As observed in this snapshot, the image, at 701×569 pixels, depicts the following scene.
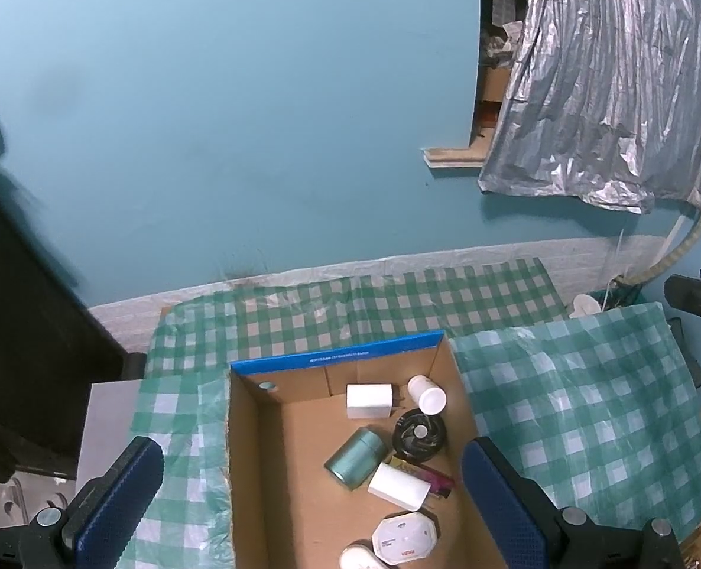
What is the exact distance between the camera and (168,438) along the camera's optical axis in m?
0.40

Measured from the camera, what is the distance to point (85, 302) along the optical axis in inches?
36.16

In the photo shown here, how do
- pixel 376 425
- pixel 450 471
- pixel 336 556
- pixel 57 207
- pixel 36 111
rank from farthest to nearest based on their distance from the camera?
pixel 57 207, pixel 36 111, pixel 376 425, pixel 450 471, pixel 336 556

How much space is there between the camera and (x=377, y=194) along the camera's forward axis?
831 millimetres

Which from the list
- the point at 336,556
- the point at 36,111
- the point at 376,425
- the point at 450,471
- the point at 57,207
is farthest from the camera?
the point at 57,207

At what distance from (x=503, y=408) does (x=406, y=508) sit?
0.19 meters

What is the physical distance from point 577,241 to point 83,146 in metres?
1.39

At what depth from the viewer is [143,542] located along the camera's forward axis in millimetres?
308

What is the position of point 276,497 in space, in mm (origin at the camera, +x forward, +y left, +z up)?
(358, 81, -243)

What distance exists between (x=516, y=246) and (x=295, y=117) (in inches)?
28.53

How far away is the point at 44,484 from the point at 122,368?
0.65 meters

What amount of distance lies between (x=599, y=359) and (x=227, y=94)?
774 mm

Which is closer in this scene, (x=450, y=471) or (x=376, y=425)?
(x=450, y=471)

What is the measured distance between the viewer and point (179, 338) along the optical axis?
91.1cm

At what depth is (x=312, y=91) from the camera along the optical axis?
0.62 meters

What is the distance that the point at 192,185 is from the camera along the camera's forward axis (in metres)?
0.72

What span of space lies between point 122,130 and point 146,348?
32.48 inches

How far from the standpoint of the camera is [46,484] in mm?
877

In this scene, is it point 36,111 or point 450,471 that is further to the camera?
point 36,111

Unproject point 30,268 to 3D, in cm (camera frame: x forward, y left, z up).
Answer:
(68.2, 83.4, 7.8)

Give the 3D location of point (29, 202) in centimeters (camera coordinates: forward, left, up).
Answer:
(61.7, 77.1, 23.9)

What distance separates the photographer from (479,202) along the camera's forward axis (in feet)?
2.89

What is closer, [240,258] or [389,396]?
[389,396]
